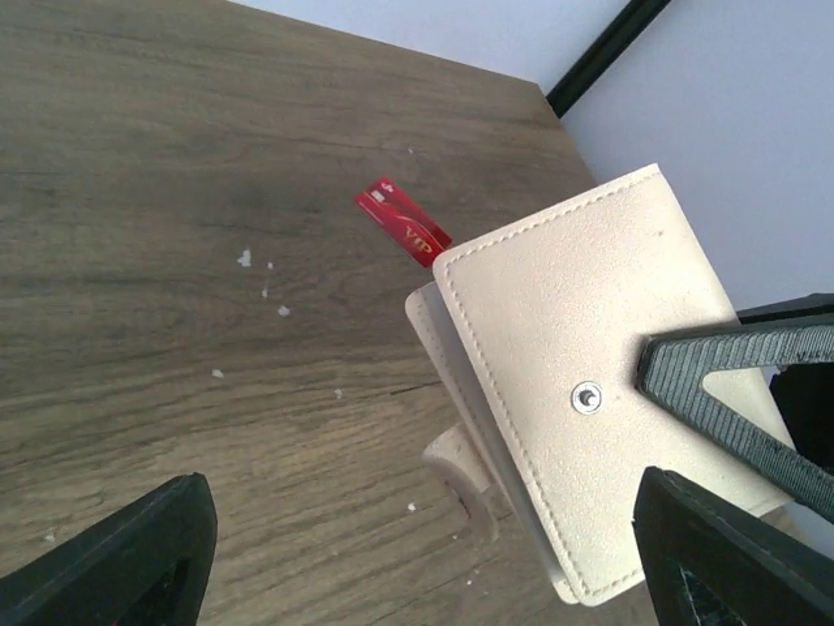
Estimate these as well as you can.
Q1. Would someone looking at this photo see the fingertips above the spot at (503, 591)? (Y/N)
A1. Y

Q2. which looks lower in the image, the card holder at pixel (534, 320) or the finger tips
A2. The finger tips

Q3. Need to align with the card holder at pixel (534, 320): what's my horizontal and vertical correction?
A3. Right: 3.0 centimetres, up: 1.2 centimetres

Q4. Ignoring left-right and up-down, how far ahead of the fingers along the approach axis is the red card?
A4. 37.5 centimetres

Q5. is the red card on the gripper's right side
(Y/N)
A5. N

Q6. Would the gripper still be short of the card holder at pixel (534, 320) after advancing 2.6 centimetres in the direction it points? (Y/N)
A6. Y

